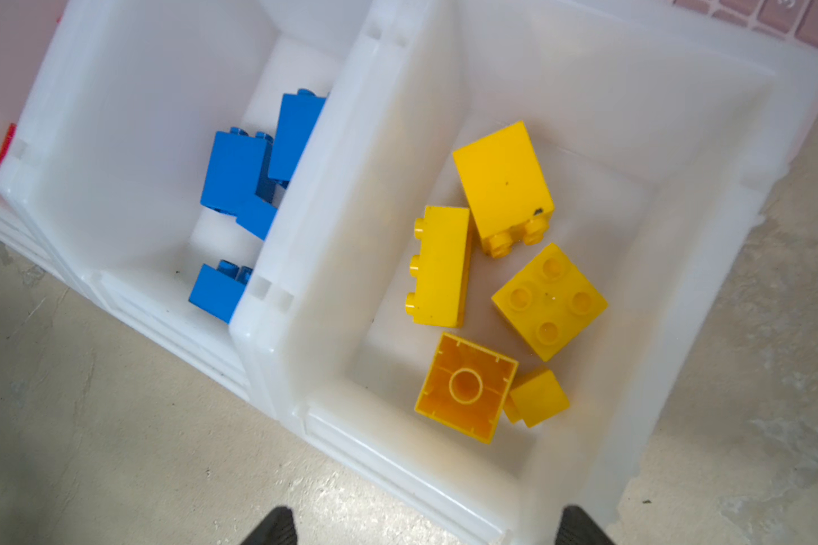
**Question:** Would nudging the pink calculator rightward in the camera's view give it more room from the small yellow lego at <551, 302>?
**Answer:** Yes.

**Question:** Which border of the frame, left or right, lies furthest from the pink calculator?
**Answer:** Left.

